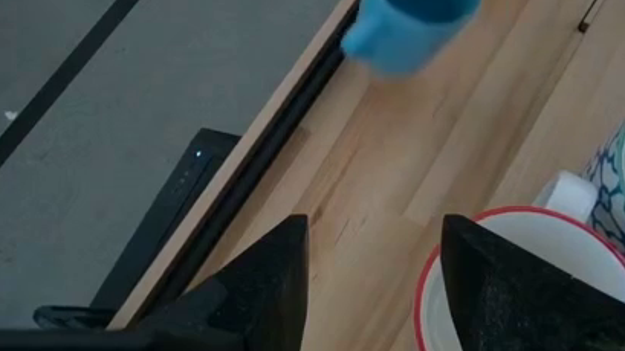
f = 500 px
Operator: Left or right: which way must the jaws travel to line up with the red-rimmed white mug seen at (561, 249)?
Robot: right
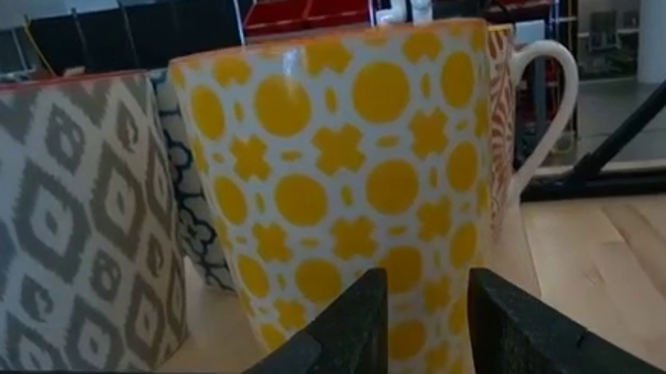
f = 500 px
Operator: Left or right: which way must the jaws travel to line up with the yellow patterned mug?
Robot: left
